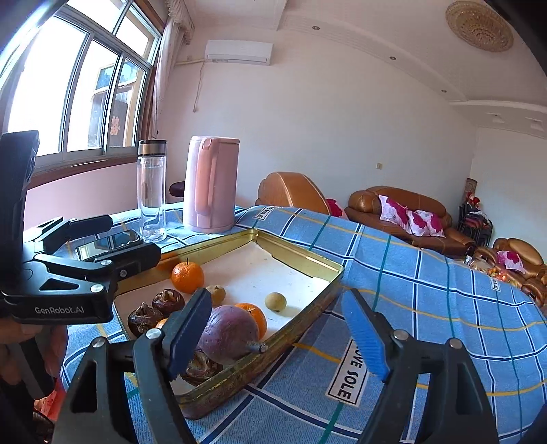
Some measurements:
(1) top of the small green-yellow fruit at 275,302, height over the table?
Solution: Roughly 2.1 centimetres.
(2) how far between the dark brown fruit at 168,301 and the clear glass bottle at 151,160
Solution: Roughly 28.9 centimetres.
